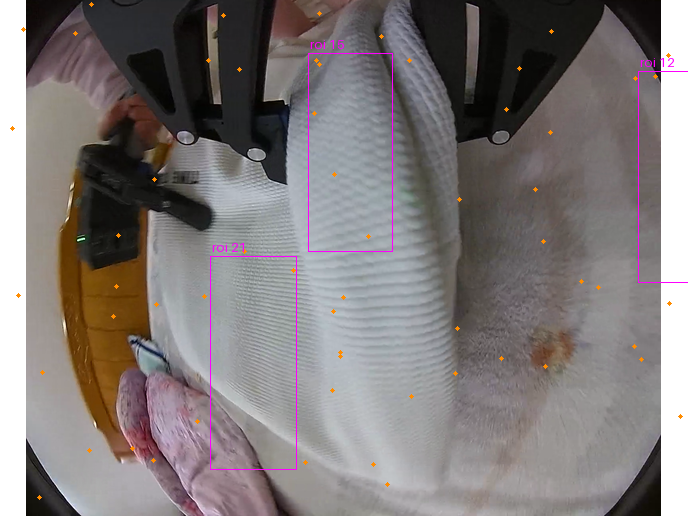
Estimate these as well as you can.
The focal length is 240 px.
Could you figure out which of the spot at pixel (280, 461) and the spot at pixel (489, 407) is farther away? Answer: The spot at pixel (280, 461).
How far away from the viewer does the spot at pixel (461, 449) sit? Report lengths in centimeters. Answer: About 17.3 centimetres.
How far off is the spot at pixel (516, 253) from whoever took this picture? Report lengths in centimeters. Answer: About 16.1 centimetres.
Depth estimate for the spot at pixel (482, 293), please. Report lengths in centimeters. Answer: About 17.8 centimetres.
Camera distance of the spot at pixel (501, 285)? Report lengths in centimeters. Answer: About 16.9 centimetres.
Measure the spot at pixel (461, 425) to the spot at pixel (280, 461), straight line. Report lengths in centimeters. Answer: About 33.8 centimetres.
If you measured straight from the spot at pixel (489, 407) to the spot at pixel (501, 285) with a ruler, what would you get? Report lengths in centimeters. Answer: About 11.3 centimetres.
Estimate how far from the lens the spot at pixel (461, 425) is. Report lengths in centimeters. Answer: About 17.4 centimetres.
